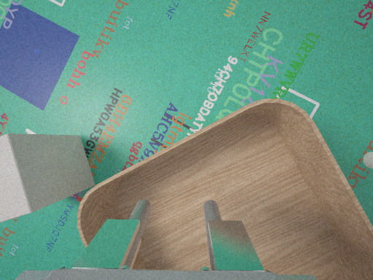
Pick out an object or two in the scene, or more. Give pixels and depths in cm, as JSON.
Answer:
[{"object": "box", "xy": [40, 171], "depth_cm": 17.1}, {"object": "bin", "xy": [249, 185], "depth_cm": 21.7}]

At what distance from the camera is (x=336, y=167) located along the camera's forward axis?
14.3 cm

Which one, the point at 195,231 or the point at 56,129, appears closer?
the point at 195,231

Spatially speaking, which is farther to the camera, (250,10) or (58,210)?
(58,210)

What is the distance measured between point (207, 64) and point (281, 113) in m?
0.116

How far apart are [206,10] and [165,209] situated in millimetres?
279

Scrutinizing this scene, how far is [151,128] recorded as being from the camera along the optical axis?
233mm

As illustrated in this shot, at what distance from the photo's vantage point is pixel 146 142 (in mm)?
234

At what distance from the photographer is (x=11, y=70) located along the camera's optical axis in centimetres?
25.4

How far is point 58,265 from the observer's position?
0.817ft

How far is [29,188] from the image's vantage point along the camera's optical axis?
0.156 metres

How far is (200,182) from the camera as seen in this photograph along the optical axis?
0.733ft

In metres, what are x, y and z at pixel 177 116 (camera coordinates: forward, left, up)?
(0.229, 0.013, 0.033)

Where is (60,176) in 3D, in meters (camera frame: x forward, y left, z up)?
(0.191, 0.146, -0.043)

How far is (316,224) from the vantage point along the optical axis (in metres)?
0.209

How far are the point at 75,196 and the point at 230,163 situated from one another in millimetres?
232

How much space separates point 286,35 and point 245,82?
0.255 feet
